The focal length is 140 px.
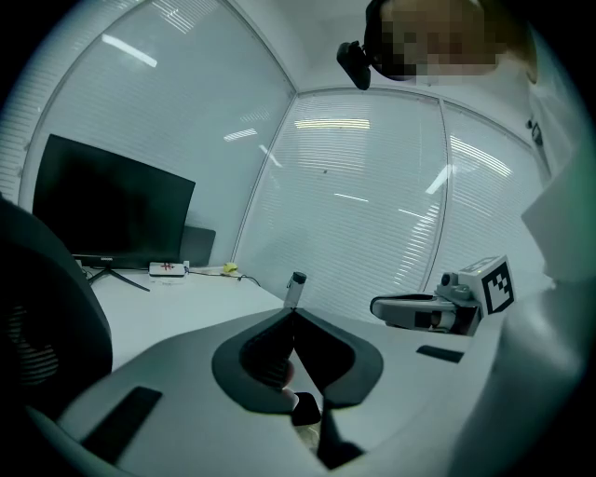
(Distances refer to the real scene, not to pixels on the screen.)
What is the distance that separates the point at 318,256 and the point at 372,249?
28.9cm

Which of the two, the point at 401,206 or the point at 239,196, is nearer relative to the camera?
the point at 401,206

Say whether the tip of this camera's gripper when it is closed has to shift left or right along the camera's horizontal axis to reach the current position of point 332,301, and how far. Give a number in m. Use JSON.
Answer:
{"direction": "right", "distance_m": 0.190}

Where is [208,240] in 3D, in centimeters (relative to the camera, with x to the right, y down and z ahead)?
(-51.6, 0.5, 74.6)

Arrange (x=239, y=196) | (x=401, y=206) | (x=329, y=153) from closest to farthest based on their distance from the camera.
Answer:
1. (x=401, y=206)
2. (x=329, y=153)
3. (x=239, y=196)

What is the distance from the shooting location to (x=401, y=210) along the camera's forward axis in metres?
0.603

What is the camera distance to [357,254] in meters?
0.687

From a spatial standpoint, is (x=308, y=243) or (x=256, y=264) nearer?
(x=308, y=243)

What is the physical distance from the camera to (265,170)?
38.91 inches

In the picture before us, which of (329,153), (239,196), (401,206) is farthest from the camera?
(239,196)

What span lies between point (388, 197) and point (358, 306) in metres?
0.582

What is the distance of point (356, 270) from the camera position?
680 millimetres

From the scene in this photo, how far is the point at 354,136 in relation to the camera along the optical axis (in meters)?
0.728

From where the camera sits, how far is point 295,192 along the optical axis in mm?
870

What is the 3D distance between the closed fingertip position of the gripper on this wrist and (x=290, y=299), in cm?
63.2

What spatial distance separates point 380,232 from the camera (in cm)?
64.5

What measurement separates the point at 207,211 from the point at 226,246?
300 mm

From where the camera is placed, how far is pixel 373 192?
66.8 centimetres

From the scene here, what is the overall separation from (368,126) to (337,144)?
0.245 meters

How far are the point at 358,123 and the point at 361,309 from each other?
1130 millimetres

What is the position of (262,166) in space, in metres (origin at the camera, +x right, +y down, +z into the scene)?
(-0.257, -0.555, 0.971)

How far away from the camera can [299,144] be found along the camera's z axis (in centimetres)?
89.3

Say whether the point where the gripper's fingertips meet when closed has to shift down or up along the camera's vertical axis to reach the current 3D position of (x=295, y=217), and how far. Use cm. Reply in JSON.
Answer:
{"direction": "up", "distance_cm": 19.1}

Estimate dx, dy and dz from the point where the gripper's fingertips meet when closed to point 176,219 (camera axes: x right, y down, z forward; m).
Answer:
(-0.509, -0.140, 0.371)

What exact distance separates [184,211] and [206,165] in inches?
12.06

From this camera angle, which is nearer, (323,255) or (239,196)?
(323,255)

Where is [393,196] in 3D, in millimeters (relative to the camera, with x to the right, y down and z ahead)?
(501, -227, 624)
